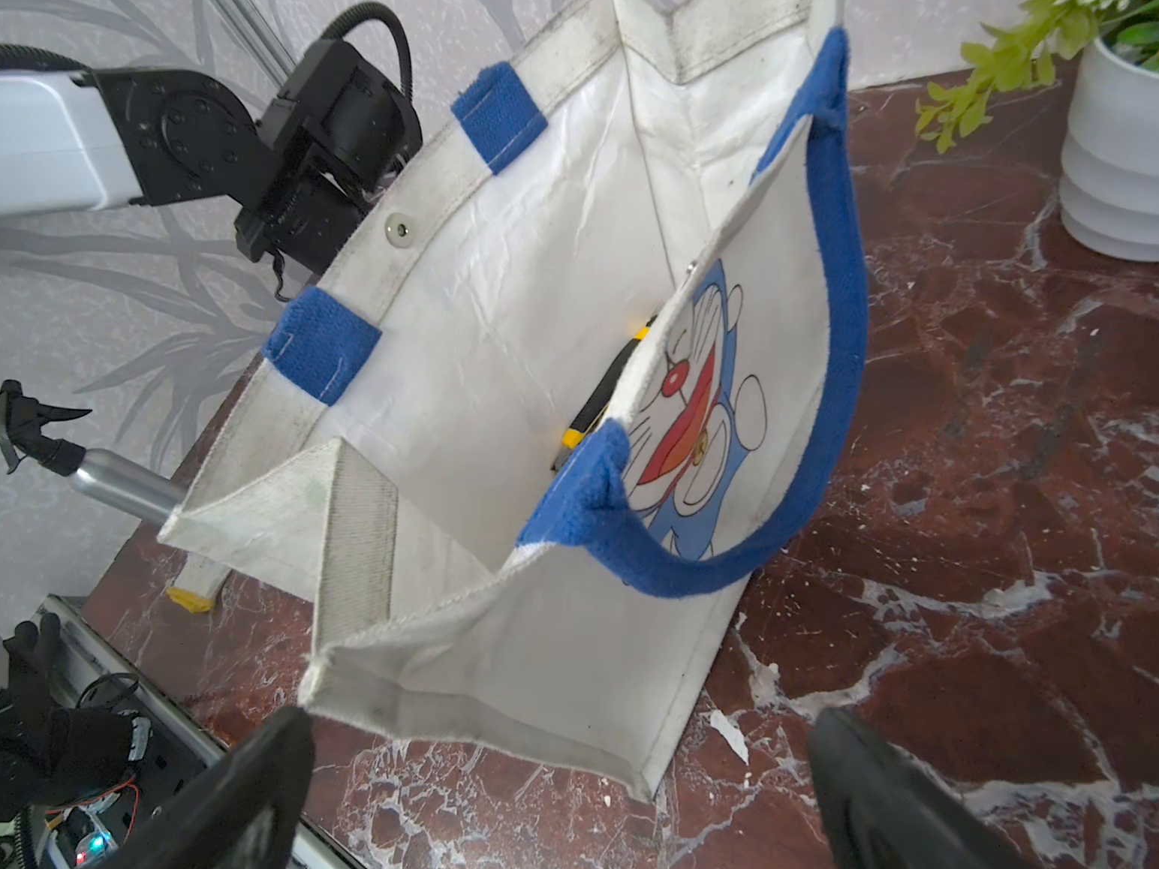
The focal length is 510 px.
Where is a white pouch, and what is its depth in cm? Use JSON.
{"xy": [630, 187], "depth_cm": 31.6}
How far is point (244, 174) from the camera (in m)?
0.301
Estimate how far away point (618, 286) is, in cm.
35.9
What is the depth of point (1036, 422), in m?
0.295
